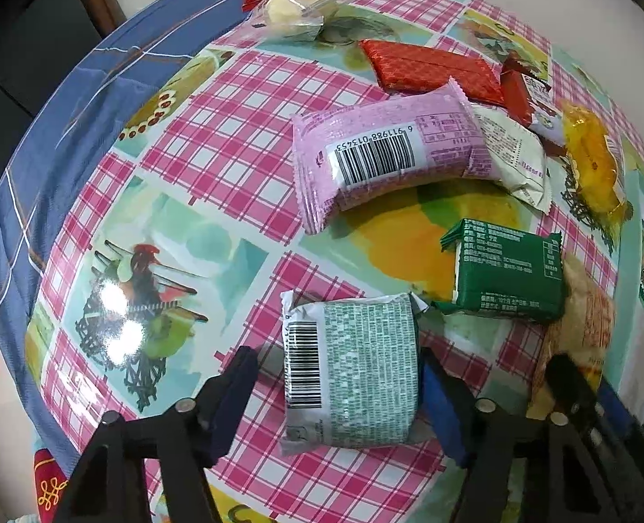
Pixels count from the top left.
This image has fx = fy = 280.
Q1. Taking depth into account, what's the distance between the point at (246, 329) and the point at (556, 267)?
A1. 15.8 cm

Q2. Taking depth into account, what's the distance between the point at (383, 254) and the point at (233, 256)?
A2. 7.2 cm

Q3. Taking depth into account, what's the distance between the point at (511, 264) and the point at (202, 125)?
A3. 18.8 cm

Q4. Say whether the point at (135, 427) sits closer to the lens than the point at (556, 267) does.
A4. yes

